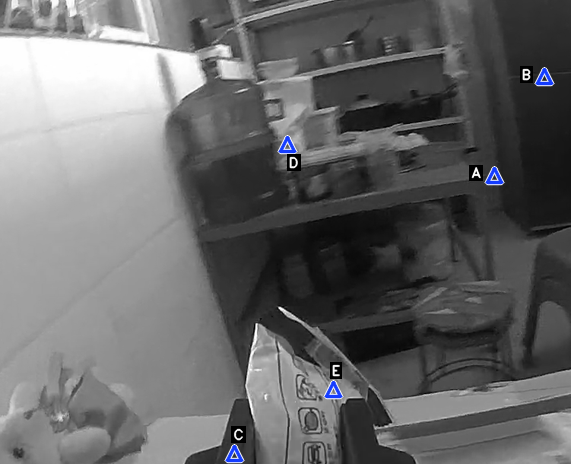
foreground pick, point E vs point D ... point E
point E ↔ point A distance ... 2.6 m
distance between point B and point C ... 2.2 m
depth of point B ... 1.8 m
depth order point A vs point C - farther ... point A
